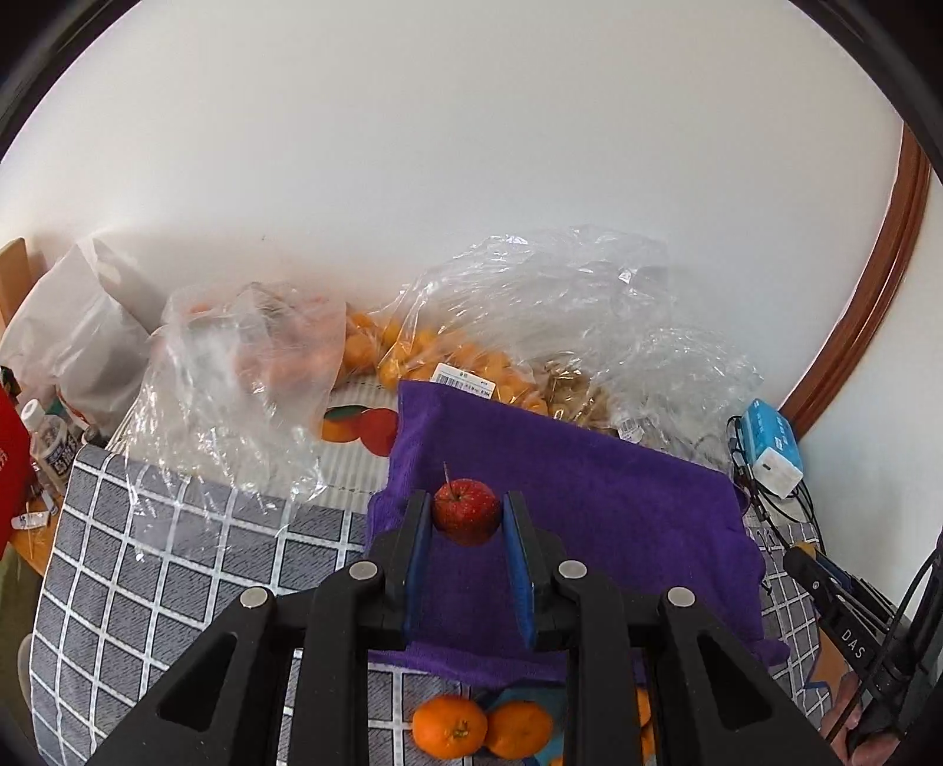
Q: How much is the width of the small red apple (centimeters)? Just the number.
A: 2.4
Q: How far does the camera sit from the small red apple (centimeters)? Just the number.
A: 11.7
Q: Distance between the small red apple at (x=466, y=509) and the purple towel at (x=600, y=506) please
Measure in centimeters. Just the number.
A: 22.3
